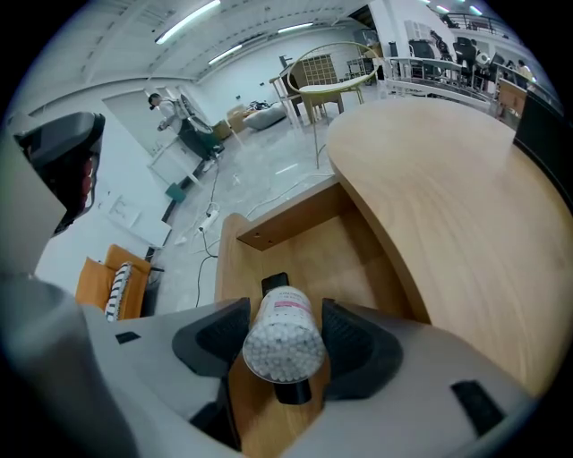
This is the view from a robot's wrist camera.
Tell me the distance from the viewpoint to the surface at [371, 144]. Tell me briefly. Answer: About 0.11 m from the camera.
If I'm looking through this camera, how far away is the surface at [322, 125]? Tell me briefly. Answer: Close to 1.28 m.
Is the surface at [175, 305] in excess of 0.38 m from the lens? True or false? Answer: True
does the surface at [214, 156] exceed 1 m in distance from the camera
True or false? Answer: True
